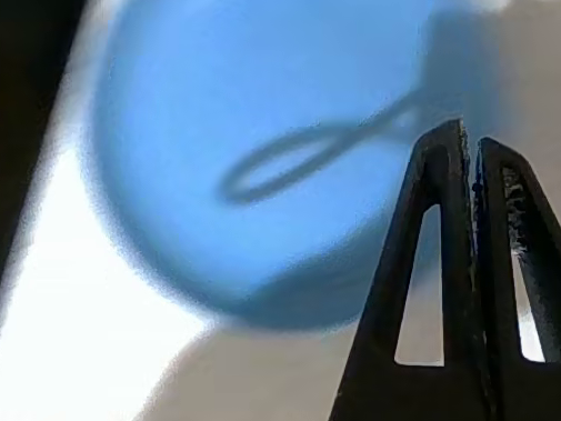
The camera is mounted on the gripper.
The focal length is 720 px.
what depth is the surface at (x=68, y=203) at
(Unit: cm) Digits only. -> 38.6
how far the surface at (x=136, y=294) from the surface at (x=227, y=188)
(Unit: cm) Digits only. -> 7.0
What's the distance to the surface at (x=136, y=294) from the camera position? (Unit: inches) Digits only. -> 14.8
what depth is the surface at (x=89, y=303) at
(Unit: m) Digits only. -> 0.382
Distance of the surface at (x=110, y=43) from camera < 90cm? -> Yes.
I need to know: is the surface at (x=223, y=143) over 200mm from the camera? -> Yes.
